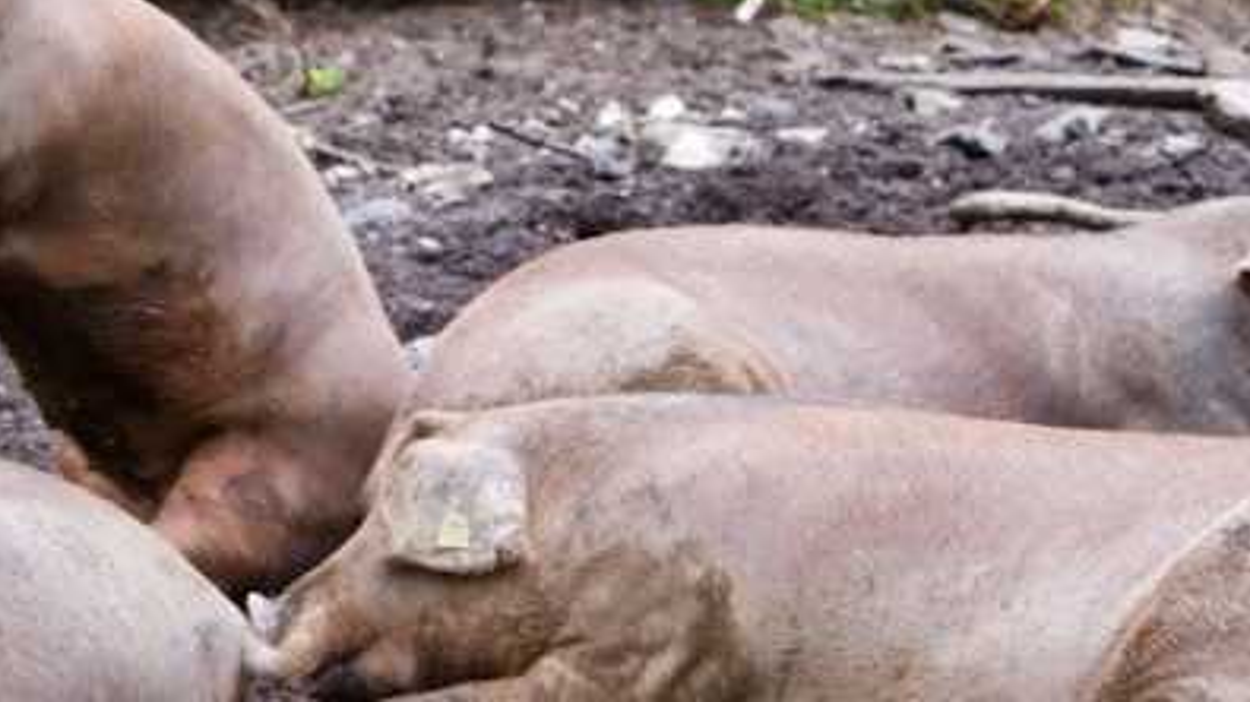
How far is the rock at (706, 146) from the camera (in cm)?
1042.2
